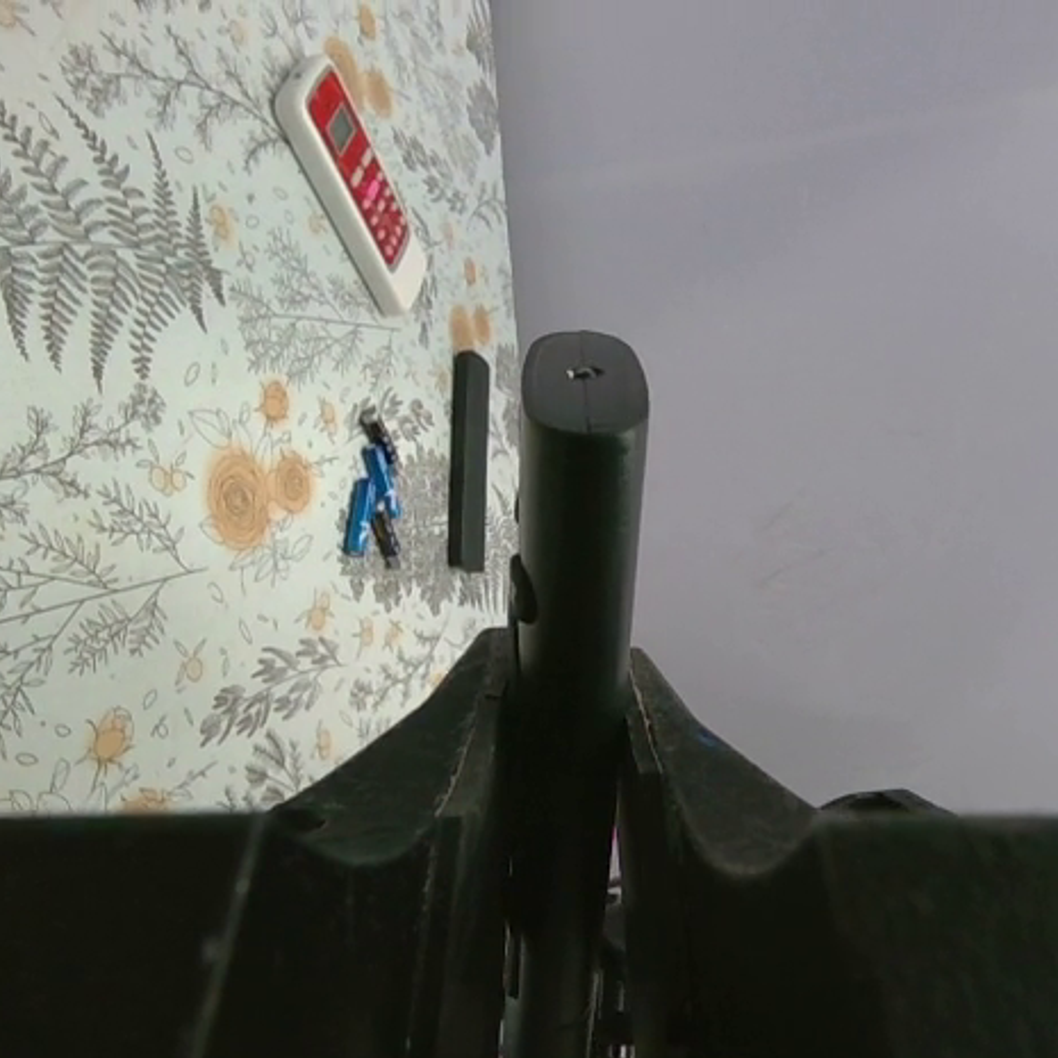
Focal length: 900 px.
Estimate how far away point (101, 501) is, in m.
0.316
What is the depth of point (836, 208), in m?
0.702
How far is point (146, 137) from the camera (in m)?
0.346
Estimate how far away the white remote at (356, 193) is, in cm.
45.5
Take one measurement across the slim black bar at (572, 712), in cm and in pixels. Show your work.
True size ≈ 1.3 cm
Edge pixels: (515, 710), (622, 715)
Size in the image = √((622 - 515)² + (715 - 710)²) = 107 px
